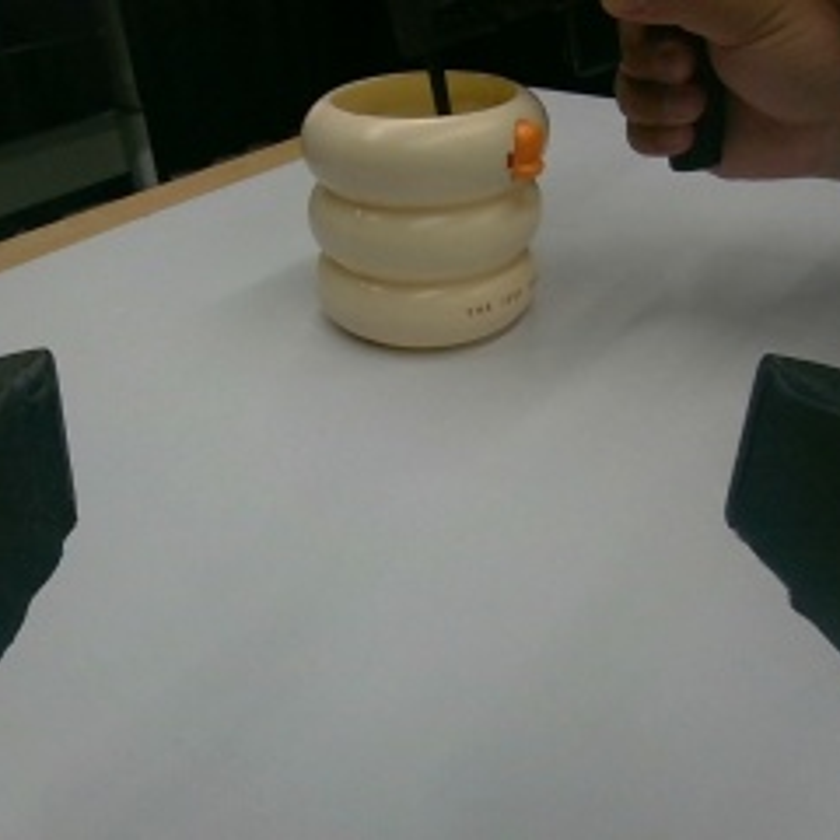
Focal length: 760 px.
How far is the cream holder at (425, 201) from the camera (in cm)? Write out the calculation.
Physical size ≈ 9.7 cm
Edge pixels: (309, 210), (540, 210)
Size in pixels = 540 - 309 = 231 px
Depth = focal length × physical size / size in pixels = 760 × 9.7 / 231 = 31.9 cm
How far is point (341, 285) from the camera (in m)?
0.338
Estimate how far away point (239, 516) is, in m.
0.262
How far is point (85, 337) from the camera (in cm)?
37.5
